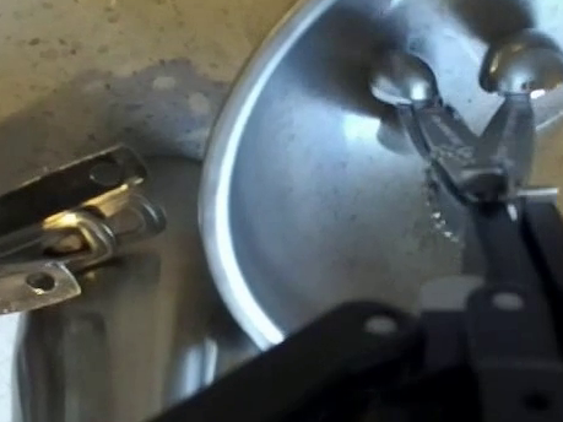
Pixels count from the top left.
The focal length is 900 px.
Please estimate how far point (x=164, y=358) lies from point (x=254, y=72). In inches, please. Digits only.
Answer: 3.9
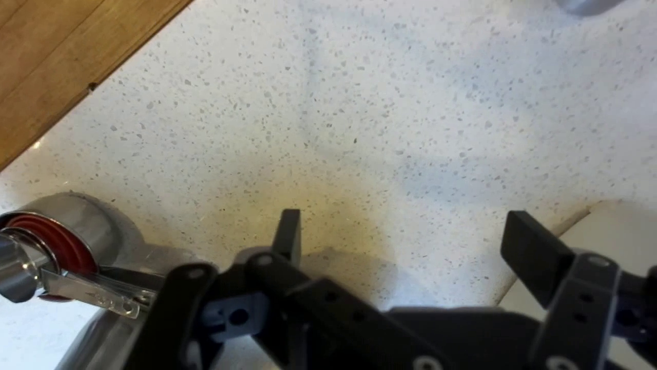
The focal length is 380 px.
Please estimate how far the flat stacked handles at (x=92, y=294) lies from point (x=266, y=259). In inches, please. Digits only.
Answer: 9.1
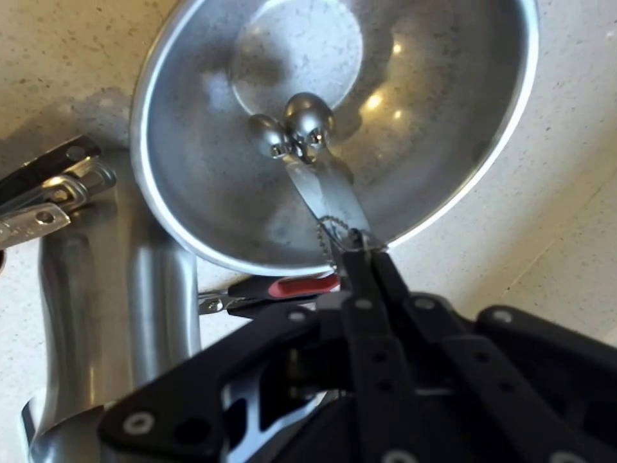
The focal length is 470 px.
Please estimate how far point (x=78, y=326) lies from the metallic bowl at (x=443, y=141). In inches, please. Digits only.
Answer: 9.0
